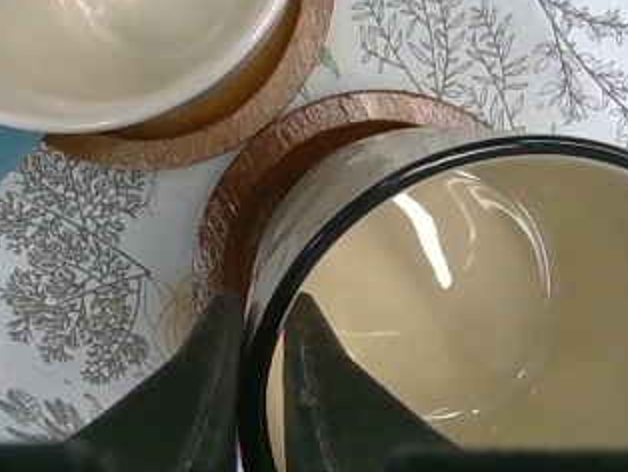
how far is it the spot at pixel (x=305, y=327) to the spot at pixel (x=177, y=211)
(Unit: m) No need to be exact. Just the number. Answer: 0.13
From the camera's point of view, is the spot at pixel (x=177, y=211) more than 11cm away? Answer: Yes.
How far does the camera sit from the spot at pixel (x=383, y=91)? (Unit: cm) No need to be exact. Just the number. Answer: 23
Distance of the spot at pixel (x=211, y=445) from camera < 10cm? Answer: Yes.
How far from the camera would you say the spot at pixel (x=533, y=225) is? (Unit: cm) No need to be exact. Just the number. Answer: 20
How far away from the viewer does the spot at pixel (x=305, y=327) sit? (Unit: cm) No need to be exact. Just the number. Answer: 12
